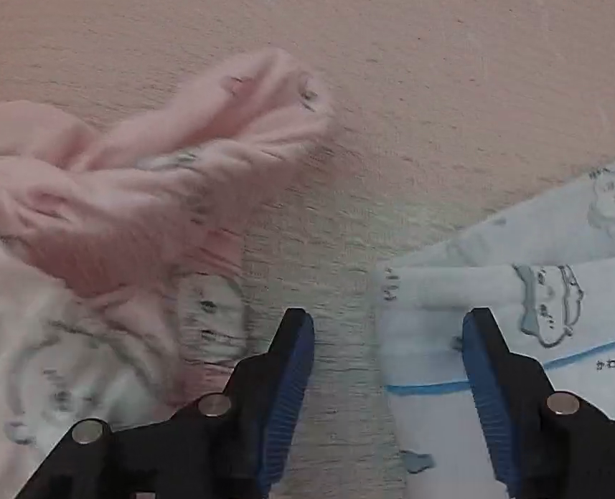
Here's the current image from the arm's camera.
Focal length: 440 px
What's the camera's distance to pixel x=292, y=285?
(A) 13.4 centimetres
(B) 3.4 centimetres
(C) 6.7 centimetres
Answer:
(A)
What's the camera's distance to pixel x=369, y=20?
(A) 5.4 centimetres
(B) 8.4 centimetres
(C) 3.5 centimetres
(D) 13.1 centimetres
Answer:
(D)
What's the camera's distance to pixel x=523, y=406?
(A) 7.8 centimetres
(B) 4.4 centimetres
(C) 14.0 centimetres
(D) 25.2 centimetres
Answer:
(A)
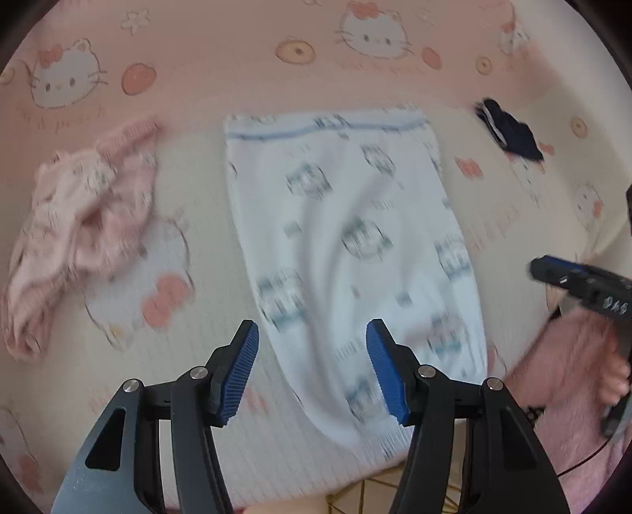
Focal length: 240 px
What's the camera's distance to pixel x=389, y=395?
(A) 7.6 centimetres
(B) 11.0 centimetres
Answer:
(A)
What's the camera's distance to pixel x=285, y=161?
(A) 21.6 centimetres
(B) 13.8 centimetres
Answer:
(A)
What's the camera's distance to pixel x=311, y=186?
(A) 7.2 centimetres
(B) 14.7 centimetres
(C) 10.3 centimetres
(D) 20.9 centimetres
Answer:
(D)
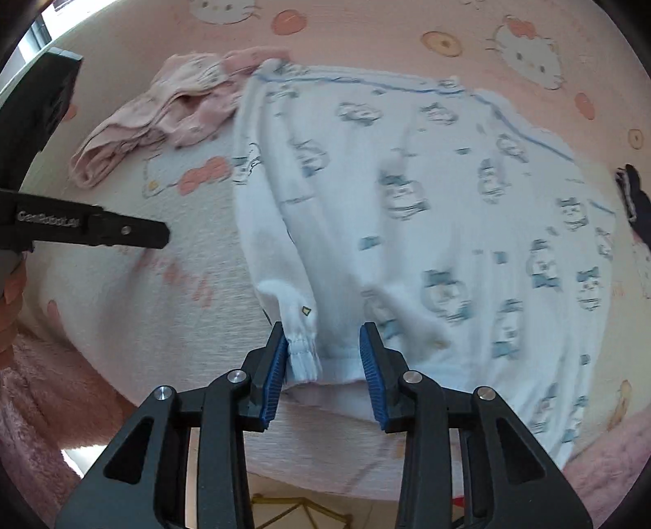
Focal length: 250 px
What's the camera's distance to pixel x=131, y=340?
(A) 16.4 centimetres
(B) 4.2 centimetres
(C) 8.3 centimetres
Answer:
(A)
What's the camera's distance to pixel x=475, y=307?
(A) 15.8 centimetres
(B) 11.2 centimetres
Answer:
(A)
What's the camera's distance to pixel x=196, y=247?
(A) 18.9 centimetres
(B) 37.7 centimetres
Answer:
(A)
